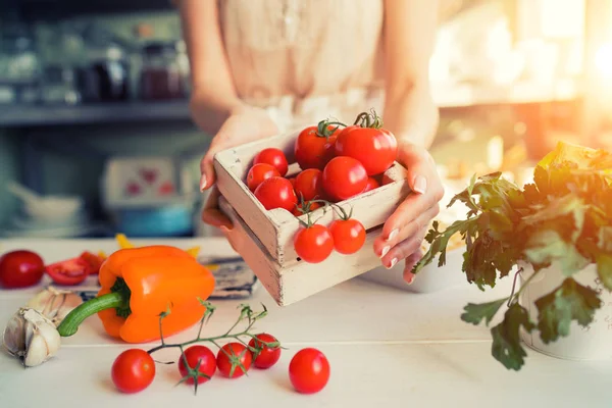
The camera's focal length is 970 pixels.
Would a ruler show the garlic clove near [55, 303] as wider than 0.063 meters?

no

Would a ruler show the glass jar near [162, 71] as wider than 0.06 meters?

yes

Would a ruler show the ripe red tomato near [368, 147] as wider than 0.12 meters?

no

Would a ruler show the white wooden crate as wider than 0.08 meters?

yes

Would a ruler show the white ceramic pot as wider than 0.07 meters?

yes

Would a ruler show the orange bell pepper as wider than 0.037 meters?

yes

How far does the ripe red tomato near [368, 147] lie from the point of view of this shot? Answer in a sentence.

The ripe red tomato near [368, 147] sits 0.903 meters from the camera.

